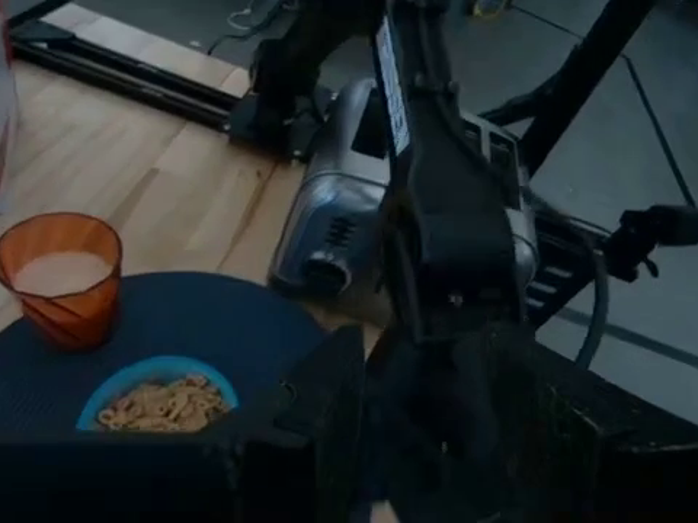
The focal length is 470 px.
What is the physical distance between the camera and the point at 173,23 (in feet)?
8.496

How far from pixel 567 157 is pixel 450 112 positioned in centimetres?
279.7

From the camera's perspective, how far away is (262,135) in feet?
2.332

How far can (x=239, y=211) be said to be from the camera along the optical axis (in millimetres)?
636

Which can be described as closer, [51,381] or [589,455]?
[589,455]

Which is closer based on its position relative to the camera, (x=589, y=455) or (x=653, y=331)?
(x=589, y=455)

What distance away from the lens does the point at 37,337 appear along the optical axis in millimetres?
463

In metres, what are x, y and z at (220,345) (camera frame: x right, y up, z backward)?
(-0.134, -0.088, -0.507)

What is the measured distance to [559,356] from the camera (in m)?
0.083

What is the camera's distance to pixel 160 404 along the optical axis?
0.402 m

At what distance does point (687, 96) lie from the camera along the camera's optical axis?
13.302ft

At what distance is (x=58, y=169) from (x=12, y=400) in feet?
0.985

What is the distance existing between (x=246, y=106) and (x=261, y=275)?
29.7 cm

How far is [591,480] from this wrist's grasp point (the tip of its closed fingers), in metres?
0.051

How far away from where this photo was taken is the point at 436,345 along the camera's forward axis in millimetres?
256

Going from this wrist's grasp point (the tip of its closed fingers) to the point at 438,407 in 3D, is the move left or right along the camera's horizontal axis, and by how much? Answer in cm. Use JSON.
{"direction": "right", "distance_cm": 3.1}

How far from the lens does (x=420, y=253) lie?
0.829 ft

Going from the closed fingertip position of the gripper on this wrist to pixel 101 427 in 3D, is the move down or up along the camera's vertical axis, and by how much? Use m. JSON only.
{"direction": "down", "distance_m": 0.112}

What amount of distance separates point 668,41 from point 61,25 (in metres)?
6.076

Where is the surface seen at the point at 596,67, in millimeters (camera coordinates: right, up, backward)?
(291, 228, -530)

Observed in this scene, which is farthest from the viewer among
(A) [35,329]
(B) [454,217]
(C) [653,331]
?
(C) [653,331]

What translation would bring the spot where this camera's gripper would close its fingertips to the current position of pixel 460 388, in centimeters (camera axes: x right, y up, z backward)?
(4.0, -4.7, -13.7)

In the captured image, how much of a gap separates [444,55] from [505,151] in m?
0.292

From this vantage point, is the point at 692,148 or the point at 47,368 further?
the point at 692,148

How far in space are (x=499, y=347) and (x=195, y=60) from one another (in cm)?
86.9

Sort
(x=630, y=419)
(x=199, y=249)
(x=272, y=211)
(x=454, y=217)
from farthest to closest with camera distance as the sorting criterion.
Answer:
(x=272, y=211), (x=199, y=249), (x=454, y=217), (x=630, y=419)

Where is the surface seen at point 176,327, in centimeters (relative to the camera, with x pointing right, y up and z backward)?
(-17.9, -6.9, -50.7)
